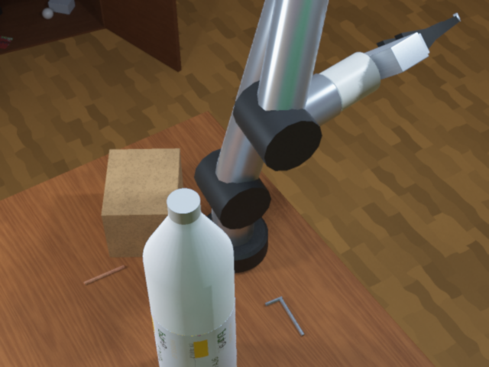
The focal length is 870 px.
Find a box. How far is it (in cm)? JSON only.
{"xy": [137, 196], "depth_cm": 109.2}
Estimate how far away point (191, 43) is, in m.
2.70
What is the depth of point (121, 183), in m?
1.11
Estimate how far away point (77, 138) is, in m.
2.42
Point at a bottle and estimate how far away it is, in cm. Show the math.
Pixel: (191, 287)
Edge pixels: (146, 279), (234, 277)
Apparent span = sqrt((234 - 146)^2 + (279 - 277)^2) = 88 px
Real span: about 8.5 cm
Distance from the camera = focal length * real span / apparent span = 870 * 8.5 / 88 = 84.0 cm
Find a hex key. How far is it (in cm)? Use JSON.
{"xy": [288, 312], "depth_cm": 107.3}
